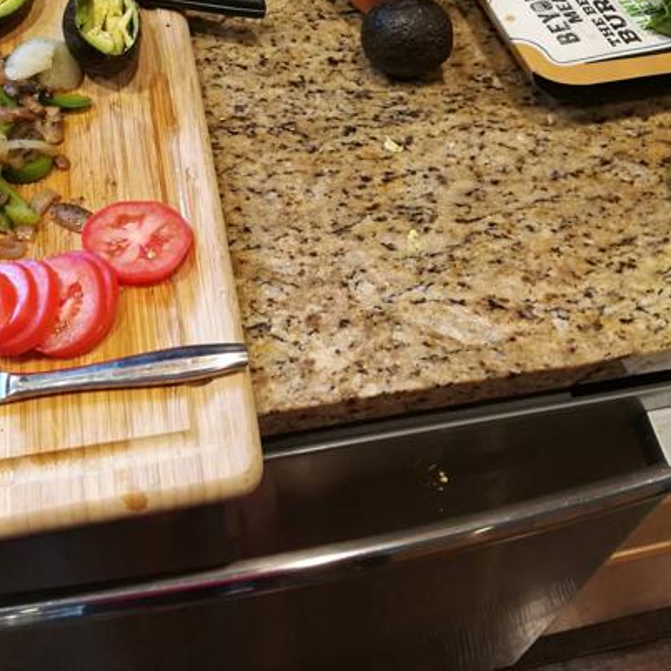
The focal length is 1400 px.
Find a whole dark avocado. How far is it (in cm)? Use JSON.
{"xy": [407, 37], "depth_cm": 97.6}
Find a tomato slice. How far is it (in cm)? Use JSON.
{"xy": [139, 240], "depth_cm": 87.9}
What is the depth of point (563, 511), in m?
0.887
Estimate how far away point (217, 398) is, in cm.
83.0
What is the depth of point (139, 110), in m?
0.958
